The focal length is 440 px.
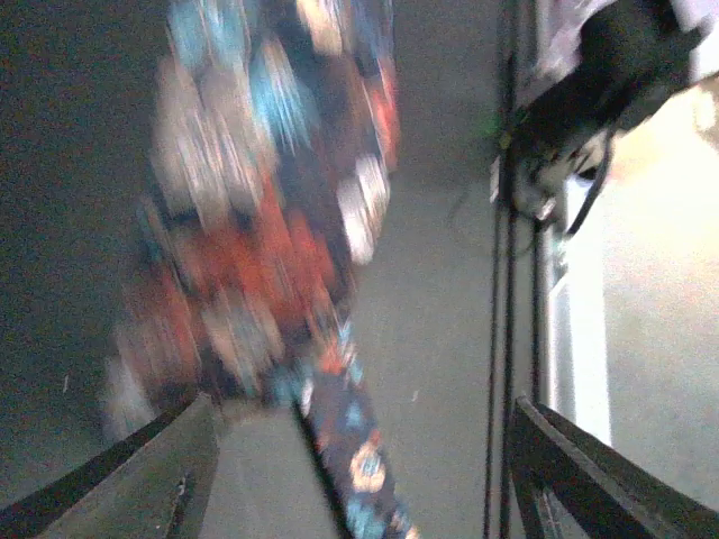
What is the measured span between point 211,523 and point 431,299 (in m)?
0.201

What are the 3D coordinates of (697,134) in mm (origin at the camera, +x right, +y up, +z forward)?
(491, 202, 635)

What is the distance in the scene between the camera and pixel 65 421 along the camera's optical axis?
20.9 cm

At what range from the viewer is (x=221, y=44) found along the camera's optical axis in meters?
0.111

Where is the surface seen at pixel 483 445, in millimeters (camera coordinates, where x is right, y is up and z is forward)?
(88, -124, 315)

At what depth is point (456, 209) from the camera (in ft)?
1.214

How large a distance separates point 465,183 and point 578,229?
5.35 inches

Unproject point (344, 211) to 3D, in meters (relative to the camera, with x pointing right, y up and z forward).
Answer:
(-0.005, 0.018, 0.130)

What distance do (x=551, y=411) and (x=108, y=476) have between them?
7.9 cm

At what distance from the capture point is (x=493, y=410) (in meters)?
0.327

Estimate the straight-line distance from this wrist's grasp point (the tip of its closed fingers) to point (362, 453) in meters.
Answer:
0.190

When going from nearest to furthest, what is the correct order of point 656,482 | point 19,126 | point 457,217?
point 656,482 < point 19,126 < point 457,217

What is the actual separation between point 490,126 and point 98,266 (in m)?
0.355

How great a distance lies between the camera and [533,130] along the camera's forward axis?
0.410m

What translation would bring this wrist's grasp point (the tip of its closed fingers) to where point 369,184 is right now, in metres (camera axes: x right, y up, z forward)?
(0.002, 0.059, 0.036)

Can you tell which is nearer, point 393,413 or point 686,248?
point 393,413

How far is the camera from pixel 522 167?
0.416 metres

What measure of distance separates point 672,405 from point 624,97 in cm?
29.6

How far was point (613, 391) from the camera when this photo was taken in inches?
15.33

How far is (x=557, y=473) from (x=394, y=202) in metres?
0.277

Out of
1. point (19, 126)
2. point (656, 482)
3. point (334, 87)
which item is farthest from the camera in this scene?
point (19, 126)

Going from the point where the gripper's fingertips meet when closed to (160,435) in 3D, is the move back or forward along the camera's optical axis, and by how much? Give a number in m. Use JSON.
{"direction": "back", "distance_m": 0.017}

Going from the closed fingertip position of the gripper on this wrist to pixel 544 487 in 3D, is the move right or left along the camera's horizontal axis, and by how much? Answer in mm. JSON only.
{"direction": "right", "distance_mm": 36}

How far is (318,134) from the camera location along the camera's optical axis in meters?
0.121

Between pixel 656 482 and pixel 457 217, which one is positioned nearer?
pixel 656 482

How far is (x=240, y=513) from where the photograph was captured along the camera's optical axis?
0.232 m

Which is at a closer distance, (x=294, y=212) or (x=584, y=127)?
(x=294, y=212)
